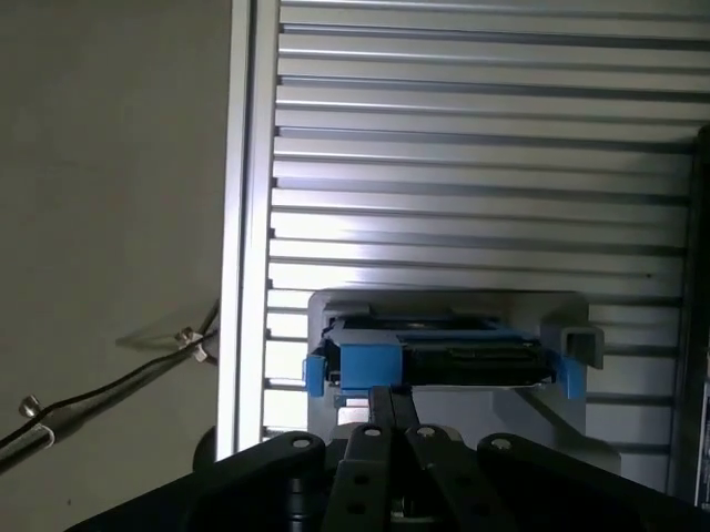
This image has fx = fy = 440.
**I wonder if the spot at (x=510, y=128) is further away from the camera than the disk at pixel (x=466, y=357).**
yes

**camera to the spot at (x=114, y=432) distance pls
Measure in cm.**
about 119.8 cm

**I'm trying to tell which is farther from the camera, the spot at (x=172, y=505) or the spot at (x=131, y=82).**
the spot at (x=131, y=82)

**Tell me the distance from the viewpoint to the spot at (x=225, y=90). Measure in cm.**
about 115.6 cm

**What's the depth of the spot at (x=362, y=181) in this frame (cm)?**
about 34.2 cm

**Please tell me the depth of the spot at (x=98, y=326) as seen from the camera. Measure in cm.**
about 118.6 cm

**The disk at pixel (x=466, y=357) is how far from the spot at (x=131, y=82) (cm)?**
about 128.9 cm

